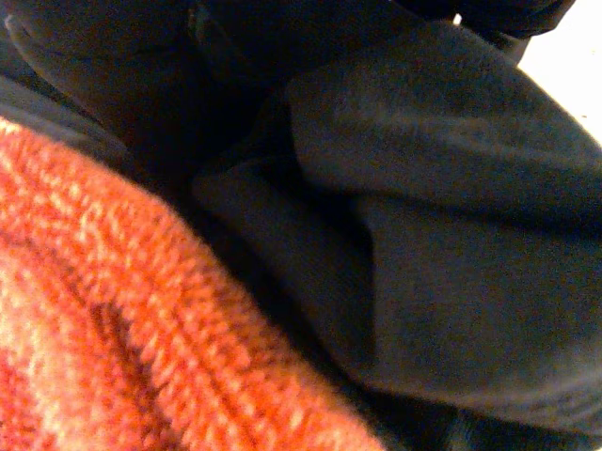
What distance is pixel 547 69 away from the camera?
0.529 meters

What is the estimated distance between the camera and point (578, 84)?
20.46 inches

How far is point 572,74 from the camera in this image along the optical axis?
1.716 feet
